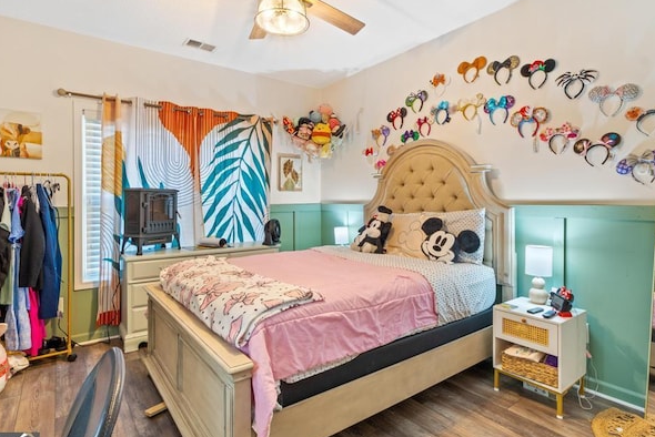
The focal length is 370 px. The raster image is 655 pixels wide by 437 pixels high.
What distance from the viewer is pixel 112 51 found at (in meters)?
3.29

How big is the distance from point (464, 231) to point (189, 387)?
6.71 feet

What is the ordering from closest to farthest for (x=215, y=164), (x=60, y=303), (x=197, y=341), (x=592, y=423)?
1. (x=197, y=341)
2. (x=592, y=423)
3. (x=60, y=303)
4. (x=215, y=164)

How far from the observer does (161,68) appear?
3.55 meters

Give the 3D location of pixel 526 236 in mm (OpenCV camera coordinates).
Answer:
(1447, 133, 2697)

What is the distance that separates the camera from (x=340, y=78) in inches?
171

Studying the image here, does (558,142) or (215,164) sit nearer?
(558,142)

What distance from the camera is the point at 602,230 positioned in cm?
234

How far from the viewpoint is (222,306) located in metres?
1.64

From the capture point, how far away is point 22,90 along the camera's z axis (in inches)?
115

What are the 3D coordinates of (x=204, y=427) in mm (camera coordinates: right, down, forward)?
(-542, 925, 1627)

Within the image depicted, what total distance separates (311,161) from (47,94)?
2680 millimetres

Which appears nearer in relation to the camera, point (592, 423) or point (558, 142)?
point (592, 423)

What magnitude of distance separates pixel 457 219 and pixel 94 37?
11.3 feet

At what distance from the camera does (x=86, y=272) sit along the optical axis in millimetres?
3238

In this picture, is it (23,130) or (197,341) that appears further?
(23,130)

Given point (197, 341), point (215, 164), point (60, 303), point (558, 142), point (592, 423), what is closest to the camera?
point (197, 341)

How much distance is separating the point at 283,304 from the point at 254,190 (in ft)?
8.60

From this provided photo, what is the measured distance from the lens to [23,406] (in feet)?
7.25

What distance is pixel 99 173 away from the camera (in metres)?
3.27

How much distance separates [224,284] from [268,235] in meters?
1.94

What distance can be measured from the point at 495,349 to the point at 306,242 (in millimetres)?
2605

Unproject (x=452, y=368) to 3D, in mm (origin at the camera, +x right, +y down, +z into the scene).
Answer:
(789, 951, 2342)
